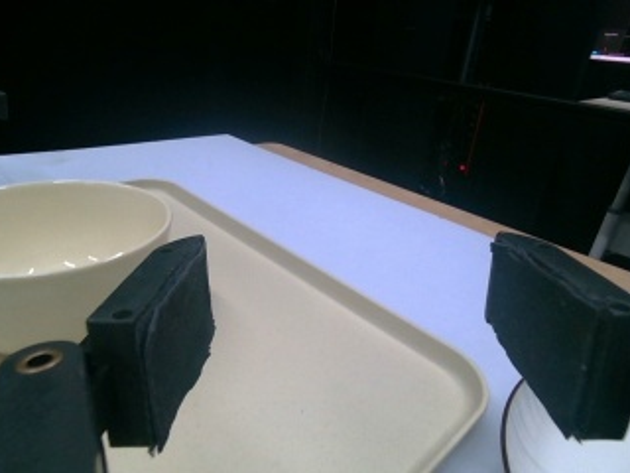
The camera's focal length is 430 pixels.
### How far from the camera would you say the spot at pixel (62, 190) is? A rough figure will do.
1 ft

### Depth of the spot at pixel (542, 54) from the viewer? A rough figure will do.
5 ft

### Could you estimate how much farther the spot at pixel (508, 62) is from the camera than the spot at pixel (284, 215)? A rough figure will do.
4 ft

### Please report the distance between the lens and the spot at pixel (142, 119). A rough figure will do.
4 ft

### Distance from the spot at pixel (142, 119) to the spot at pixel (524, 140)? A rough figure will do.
5 ft

